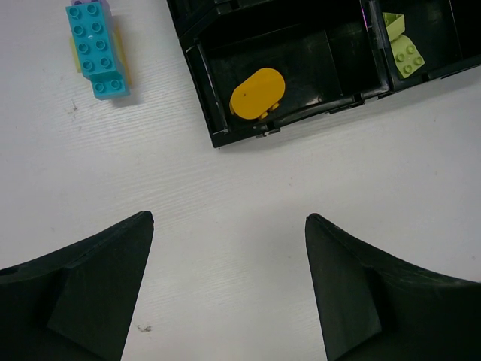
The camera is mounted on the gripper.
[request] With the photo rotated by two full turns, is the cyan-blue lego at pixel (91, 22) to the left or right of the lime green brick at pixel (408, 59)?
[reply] left
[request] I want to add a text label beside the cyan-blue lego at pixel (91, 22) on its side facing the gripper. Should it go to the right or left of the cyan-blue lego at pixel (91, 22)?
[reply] right
